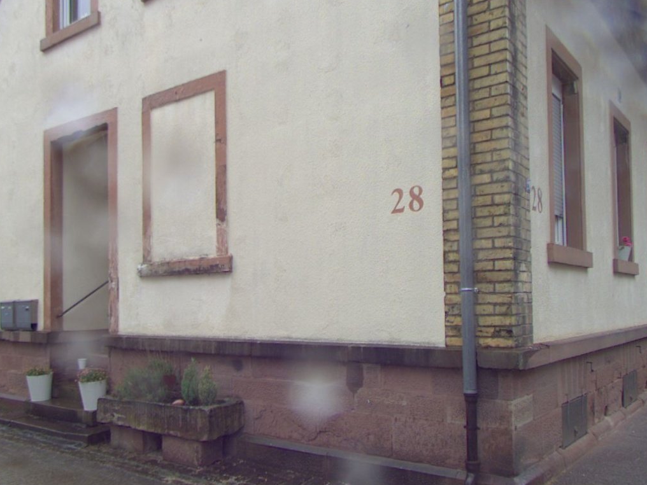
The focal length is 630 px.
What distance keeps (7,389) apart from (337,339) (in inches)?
229

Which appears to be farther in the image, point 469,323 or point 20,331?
point 20,331

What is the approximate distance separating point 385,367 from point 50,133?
19.1 feet

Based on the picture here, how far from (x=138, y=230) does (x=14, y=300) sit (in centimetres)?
281

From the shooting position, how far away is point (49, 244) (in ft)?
27.3

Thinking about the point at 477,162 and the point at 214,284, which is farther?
the point at 214,284

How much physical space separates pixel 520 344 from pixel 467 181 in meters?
1.24

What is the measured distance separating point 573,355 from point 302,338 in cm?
251

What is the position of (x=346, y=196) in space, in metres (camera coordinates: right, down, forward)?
(0.19, -0.39, 5.80)

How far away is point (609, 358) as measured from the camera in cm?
732

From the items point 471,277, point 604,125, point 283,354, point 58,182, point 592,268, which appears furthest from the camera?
point 58,182

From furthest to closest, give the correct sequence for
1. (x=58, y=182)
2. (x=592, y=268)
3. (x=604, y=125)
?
(x=58, y=182) > (x=604, y=125) > (x=592, y=268)

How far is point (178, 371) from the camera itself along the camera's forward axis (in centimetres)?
663

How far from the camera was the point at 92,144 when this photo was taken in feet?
29.9

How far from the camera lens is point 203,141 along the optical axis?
685 cm

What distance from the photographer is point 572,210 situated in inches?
276

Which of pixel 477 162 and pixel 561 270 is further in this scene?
pixel 561 270

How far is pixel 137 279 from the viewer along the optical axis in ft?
24.1

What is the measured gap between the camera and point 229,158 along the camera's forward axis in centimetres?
656

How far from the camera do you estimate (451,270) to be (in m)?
5.15

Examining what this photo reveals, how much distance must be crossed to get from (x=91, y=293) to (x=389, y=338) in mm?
5239

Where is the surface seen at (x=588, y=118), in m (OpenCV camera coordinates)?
(2.77, -1.25, 7.25)

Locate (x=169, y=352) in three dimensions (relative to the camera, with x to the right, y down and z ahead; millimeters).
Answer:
(-1725, 1186, 6847)
